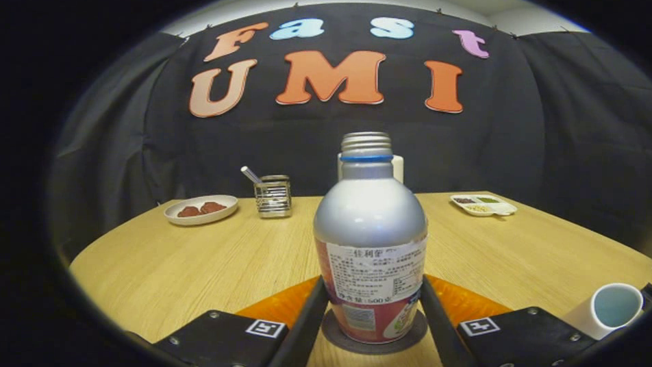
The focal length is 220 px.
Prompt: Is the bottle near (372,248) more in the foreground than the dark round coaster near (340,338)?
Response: yep

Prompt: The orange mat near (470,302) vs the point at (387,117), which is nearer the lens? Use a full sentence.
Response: Between the point at (387,117) and the orange mat near (470,302), the nearer to the camera turns out to be the orange mat near (470,302).

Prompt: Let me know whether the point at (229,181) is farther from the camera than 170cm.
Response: nope

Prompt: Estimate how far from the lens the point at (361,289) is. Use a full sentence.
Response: The z-distance from the camera to the point at (361,289) is 10.1cm.

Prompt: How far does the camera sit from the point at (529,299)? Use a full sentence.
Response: As far as I can tell, the point at (529,299) is 12.5cm from the camera.

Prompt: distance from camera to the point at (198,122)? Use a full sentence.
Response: The z-distance from the camera to the point at (198,122) is 67.7cm.

